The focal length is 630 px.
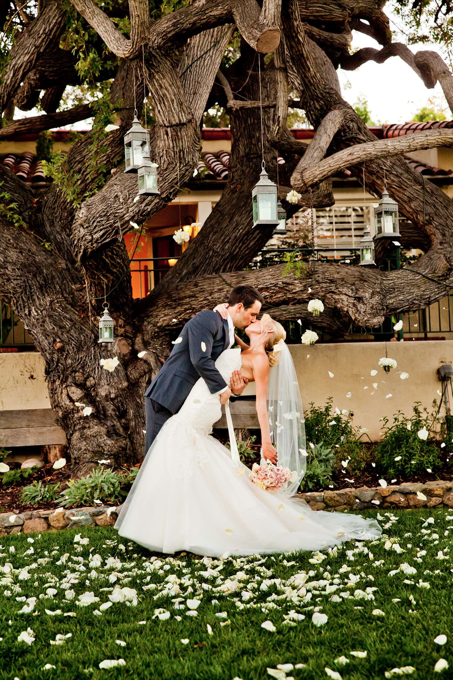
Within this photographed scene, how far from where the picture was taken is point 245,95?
30.3ft

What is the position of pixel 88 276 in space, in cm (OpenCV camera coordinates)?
(-160, -73, 728)

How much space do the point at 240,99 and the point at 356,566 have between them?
7134 millimetres

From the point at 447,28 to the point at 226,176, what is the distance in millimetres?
4251

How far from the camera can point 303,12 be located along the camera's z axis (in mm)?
8180

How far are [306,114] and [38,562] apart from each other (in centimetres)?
651

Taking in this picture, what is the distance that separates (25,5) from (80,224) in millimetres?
3874

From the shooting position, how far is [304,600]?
3.83m

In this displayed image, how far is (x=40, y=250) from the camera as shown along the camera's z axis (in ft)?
26.0

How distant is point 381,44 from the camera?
919 centimetres

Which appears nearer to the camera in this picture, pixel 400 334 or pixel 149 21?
pixel 149 21

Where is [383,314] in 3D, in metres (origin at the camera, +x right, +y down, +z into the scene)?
(1.83, -0.29, 7.37)

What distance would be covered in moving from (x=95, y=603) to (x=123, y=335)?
423 cm

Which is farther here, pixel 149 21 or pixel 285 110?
pixel 285 110

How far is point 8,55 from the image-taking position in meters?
7.85

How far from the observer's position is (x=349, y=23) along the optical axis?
30.1ft

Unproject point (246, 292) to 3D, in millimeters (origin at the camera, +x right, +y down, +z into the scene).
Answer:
(171, -406, 5395)

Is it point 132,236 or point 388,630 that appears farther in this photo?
point 132,236

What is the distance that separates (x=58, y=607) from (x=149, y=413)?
193cm

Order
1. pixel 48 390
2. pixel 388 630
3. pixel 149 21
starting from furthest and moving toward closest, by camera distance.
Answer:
pixel 48 390 → pixel 149 21 → pixel 388 630

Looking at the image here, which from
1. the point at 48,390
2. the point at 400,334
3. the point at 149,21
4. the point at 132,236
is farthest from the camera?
the point at 132,236

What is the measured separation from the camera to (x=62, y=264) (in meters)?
8.07

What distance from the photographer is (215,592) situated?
4.09m
